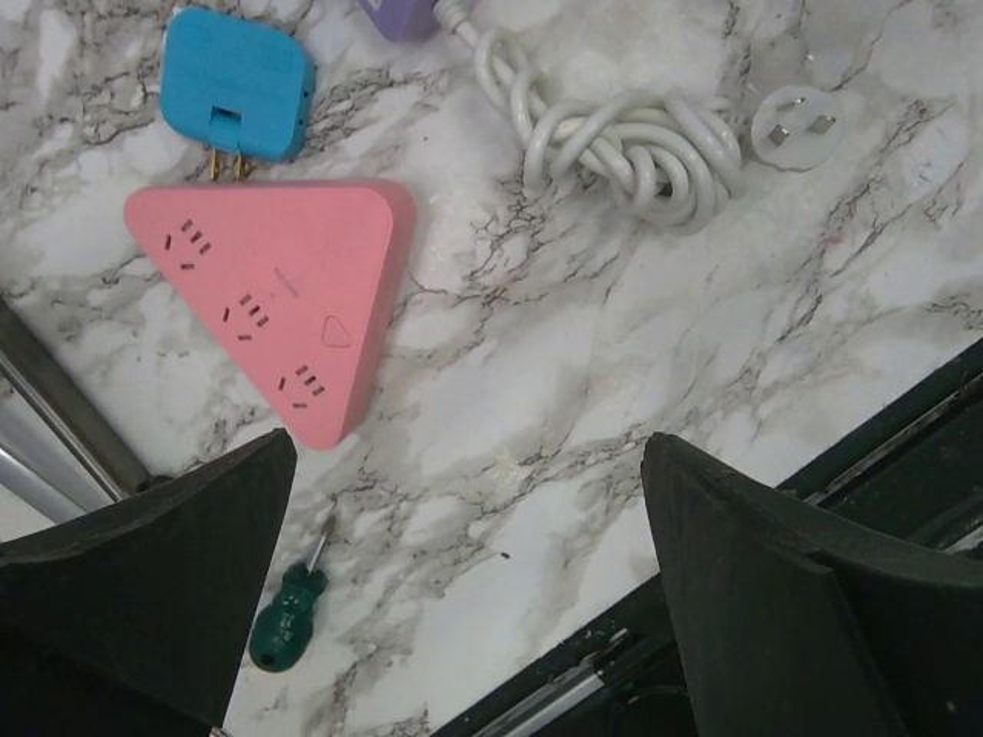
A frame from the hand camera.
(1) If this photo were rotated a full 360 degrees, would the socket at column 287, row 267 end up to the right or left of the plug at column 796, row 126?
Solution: left
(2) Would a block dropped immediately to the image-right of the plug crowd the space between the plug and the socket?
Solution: no
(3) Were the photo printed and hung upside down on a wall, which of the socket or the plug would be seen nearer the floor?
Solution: the plug
